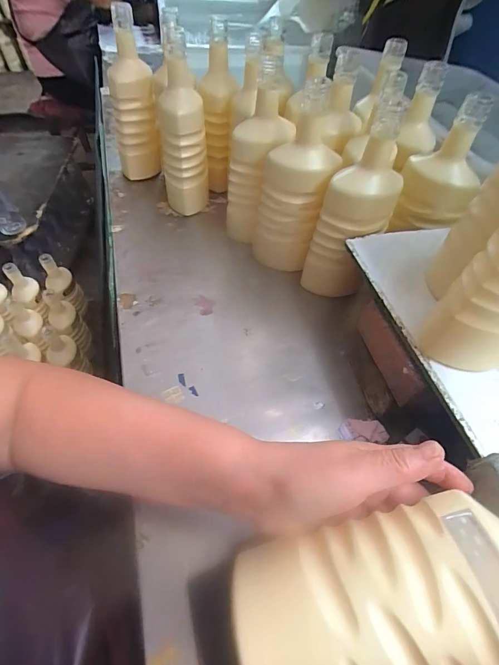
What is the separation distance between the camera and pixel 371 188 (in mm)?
419

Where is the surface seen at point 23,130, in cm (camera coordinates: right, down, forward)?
(-96.0, -85.8, 151.4)

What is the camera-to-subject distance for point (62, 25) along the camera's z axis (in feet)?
3.292

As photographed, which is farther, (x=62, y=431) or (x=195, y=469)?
(x=62, y=431)

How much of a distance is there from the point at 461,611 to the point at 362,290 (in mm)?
419

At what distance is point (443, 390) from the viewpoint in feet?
1.050

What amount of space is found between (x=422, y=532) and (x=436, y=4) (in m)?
1.069

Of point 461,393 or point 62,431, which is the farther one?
point 461,393

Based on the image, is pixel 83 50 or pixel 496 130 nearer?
pixel 496 130

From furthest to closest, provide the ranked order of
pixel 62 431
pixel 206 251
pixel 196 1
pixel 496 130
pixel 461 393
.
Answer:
1. pixel 196 1
2. pixel 206 251
3. pixel 496 130
4. pixel 461 393
5. pixel 62 431

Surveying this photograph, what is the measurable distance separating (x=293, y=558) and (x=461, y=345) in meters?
0.223

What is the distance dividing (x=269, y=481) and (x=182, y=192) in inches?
20.78

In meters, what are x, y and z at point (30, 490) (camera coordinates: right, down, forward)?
(-0.205, 0.149, 0.335)

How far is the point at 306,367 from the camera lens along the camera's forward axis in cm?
47.1

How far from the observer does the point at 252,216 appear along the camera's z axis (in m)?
0.550

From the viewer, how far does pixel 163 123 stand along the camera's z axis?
0.535m

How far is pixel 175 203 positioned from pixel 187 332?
27.6 centimetres

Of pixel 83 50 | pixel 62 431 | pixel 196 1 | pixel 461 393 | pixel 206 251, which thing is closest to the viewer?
pixel 62 431

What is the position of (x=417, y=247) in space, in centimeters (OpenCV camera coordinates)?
(23.8, -12.0, 50.2)

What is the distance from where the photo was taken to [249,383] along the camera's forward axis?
0.454 meters

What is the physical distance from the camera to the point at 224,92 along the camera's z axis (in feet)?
1.851

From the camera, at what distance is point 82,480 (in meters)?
0.282

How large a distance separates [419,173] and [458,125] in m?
0.063
